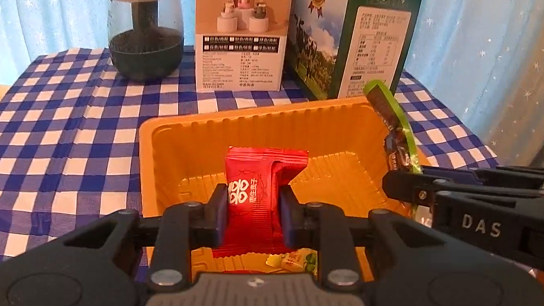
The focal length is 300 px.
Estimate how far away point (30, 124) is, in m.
0.354
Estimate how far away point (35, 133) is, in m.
0.342
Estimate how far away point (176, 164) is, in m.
0.301
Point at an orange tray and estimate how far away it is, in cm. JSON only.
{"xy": [183, 151], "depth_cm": 29.9}
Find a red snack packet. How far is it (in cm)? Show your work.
Pixel: (255, 172)
Edges: (253, 252), (268, 148)
Apparent size = √((268 - 253)² + (252 - 148)²) = 105 px
Real size ≈ 5.3 cm
Depth = focal length × real size / apparent size = 300 × 5.3 / 105 = 15.1 cm
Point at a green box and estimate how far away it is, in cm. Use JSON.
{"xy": [351, 25], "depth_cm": 35.0}
